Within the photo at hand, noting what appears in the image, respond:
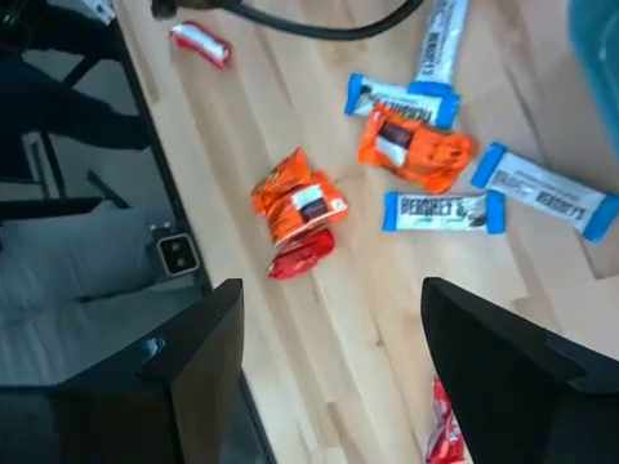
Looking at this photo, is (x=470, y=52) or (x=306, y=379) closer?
(x=470, y=52)

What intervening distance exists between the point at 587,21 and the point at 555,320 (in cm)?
20.2

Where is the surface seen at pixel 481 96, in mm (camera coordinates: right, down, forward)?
(130, -103, 315)

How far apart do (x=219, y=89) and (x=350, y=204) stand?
0.195 meters

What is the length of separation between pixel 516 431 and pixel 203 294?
459 millimetres

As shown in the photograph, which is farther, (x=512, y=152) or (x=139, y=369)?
(x=512, y=152)

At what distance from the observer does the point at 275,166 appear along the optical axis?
1.360ft

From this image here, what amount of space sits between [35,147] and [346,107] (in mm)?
2473

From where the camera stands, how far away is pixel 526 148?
1.001ft

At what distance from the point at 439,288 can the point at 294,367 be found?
37.7 centimetres

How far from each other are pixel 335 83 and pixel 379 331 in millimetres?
231

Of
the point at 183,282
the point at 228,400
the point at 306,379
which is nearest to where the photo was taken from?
the point at 228,400

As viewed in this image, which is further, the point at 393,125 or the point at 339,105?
the point at 339,105

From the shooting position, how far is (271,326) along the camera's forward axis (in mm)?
456

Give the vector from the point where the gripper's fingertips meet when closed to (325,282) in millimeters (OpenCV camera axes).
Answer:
(6, 32, 303)

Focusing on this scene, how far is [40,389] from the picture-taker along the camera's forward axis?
0.034 m

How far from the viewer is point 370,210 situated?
37.6 centimetres

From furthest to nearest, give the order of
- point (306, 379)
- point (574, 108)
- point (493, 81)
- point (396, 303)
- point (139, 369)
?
point (306, 379) > point (396, 303) > point (493, 81) > point (574, 108) > point (139, 369)

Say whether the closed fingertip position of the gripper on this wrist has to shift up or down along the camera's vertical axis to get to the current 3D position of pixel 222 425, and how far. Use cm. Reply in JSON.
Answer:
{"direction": "down", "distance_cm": 2.1}

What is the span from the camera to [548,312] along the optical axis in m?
0.313

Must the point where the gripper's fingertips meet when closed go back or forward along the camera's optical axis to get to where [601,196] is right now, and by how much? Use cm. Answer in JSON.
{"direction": "forward", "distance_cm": 16.4}

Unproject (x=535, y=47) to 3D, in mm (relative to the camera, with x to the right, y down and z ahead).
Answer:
(159, -130, 293)

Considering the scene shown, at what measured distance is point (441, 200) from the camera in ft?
1.089

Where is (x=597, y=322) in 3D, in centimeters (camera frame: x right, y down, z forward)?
(20.6, 6.5, 29.7)

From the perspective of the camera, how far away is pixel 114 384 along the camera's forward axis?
0.055m

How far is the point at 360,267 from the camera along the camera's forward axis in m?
0.389

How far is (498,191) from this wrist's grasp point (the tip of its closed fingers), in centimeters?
24.7
